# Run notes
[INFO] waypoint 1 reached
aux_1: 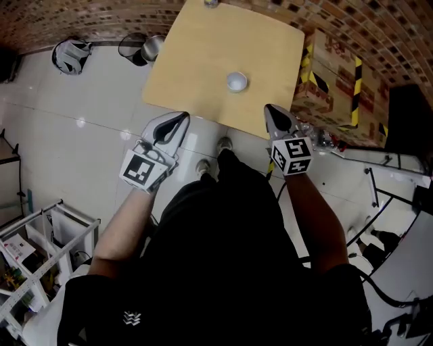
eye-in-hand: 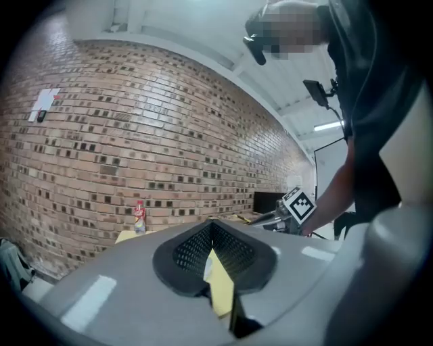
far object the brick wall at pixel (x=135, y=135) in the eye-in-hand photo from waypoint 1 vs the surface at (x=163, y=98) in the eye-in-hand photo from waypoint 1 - the surface at (x=163, y=98) in the eye-in-hand photo from waypoint 1
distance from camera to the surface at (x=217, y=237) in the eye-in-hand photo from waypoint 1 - 9.7 cm
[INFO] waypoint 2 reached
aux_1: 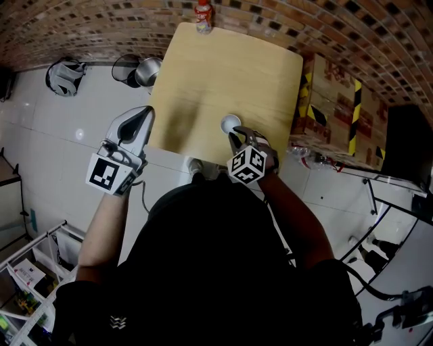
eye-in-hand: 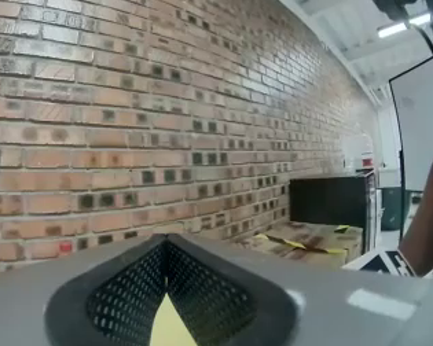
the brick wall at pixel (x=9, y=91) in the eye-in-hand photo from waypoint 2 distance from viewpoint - 31.7 cm
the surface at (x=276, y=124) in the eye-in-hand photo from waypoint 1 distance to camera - 177.1 cm
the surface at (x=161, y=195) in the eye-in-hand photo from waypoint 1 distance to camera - 60.3 cm
